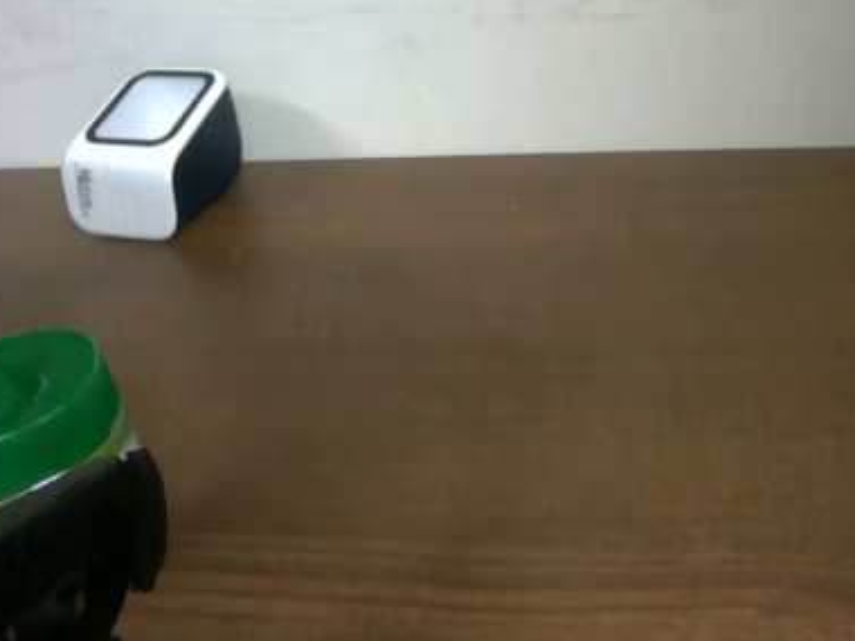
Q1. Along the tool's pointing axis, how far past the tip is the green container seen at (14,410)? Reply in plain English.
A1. The along-axis distance from the fingertips to the green container works out to 124 millimetres.

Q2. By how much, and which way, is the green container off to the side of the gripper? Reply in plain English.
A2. For the fingers to line up with the green container, the hand should shift 164 millimetres to the left.

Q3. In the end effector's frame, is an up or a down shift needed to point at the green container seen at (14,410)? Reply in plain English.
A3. To aim directly at the green container seen at (14,410), the end effector must shift, in its own frame, down.

